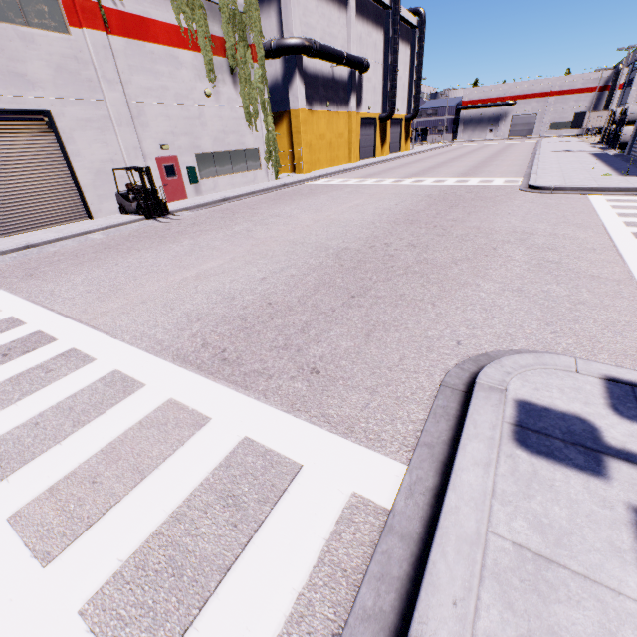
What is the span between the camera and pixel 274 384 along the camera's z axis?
15.0ft

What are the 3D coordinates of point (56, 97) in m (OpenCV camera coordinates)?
(-11.07, -9.35, 13.45)

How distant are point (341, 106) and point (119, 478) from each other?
124 ft

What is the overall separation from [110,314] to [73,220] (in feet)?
38.7

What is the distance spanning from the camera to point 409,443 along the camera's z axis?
3559 mm

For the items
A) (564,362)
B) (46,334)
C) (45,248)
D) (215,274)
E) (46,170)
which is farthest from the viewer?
(46,170)

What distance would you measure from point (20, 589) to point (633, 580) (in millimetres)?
4601

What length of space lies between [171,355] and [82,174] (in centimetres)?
1465

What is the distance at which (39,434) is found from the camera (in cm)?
402

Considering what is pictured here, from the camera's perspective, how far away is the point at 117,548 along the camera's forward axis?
2799 mm

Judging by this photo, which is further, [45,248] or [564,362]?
[45,248]

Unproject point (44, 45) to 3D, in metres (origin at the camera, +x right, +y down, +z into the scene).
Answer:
(-11.03, -10.99, 12.81)

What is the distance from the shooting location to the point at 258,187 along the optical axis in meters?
22.4

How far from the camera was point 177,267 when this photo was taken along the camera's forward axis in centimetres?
933

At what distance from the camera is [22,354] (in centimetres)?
568

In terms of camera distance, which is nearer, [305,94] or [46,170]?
[46,170]

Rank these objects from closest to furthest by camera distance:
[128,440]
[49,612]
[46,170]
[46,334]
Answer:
[49,612], [128,440], [46,334], [46,170]

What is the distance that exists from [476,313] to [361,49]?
39.8m

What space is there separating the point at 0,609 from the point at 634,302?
30.9ft

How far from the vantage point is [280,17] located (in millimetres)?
24625

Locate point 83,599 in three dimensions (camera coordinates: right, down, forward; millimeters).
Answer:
(-1845, 2204, 2496)

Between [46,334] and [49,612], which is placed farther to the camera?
[46,334]

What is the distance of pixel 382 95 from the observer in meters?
40.2
